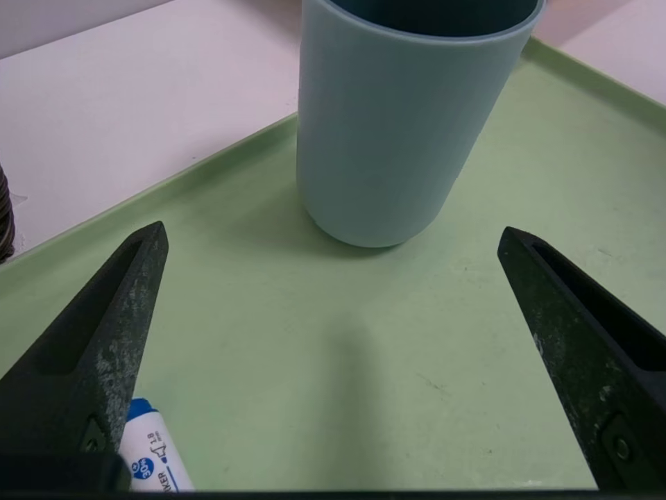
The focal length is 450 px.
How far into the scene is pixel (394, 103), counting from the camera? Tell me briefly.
Around 13.6 centimetres.
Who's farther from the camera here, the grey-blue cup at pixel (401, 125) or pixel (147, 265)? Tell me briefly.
The grey-blue cup at pixel (401, 125).
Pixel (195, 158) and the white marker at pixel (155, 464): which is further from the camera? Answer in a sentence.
Pixel (195, 158) lies farther out.
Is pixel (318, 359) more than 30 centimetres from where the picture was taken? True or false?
false
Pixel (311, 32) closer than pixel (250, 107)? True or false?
true
